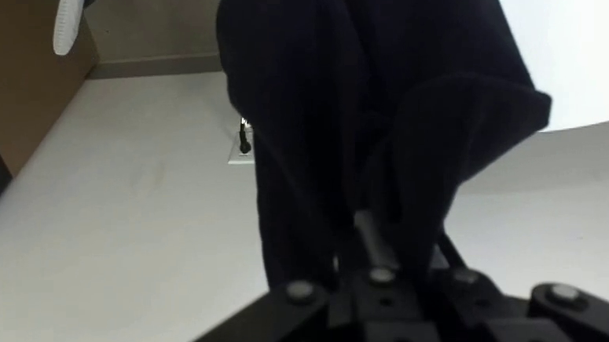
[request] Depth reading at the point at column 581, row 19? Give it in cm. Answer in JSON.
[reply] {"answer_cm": 78.1}
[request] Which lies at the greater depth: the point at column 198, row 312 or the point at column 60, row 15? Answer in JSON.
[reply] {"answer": "point at column 198, row 312"}
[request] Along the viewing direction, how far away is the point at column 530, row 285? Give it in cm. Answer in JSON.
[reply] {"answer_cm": 96.8}
